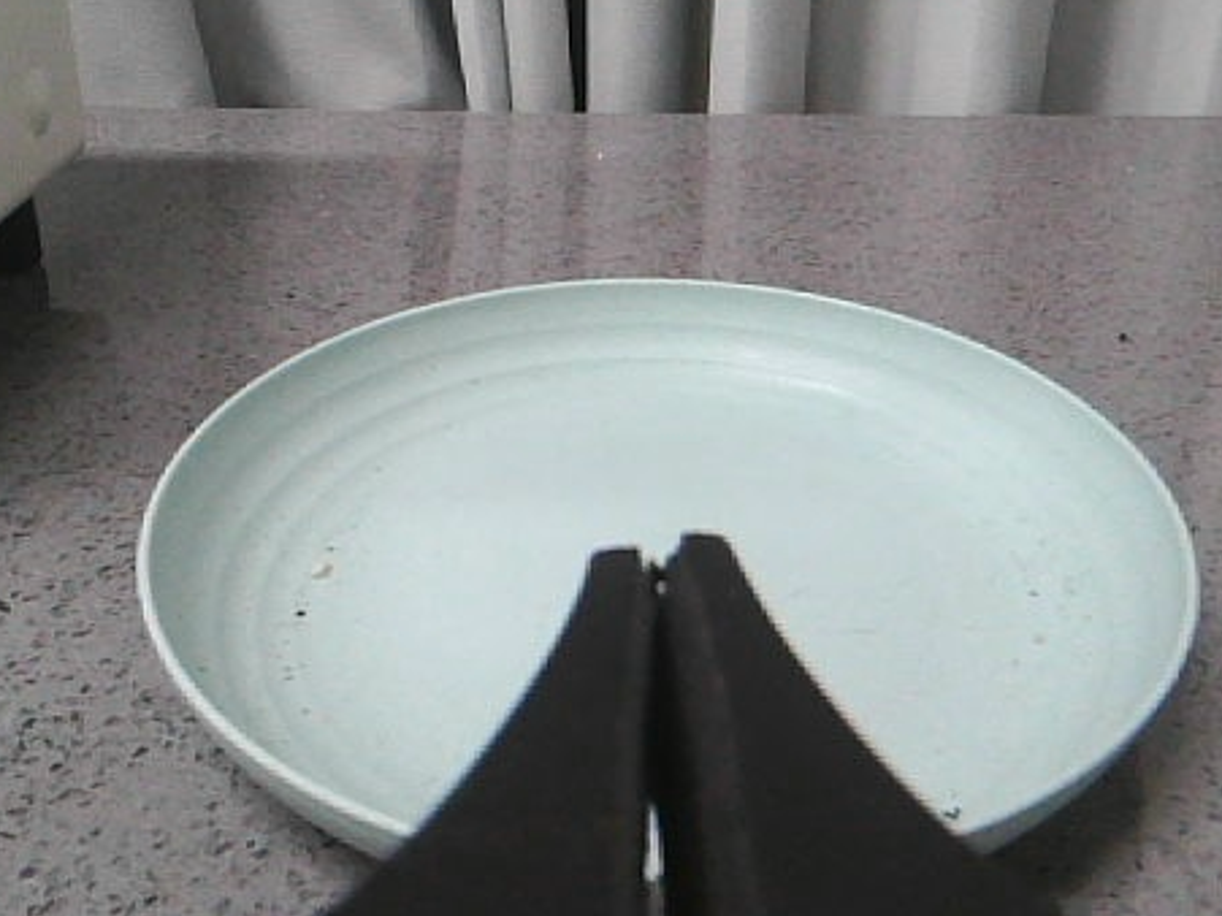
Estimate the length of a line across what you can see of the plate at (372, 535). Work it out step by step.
Actual size ≈ 19.2 cm
Edge pixels: (139, 572), (1193, 558)
Size in the image = √((1193 − 139)² + (572 − 558)²) = 1054 px
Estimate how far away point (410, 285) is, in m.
0.428
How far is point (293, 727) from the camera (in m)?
0.234
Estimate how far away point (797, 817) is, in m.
0.073
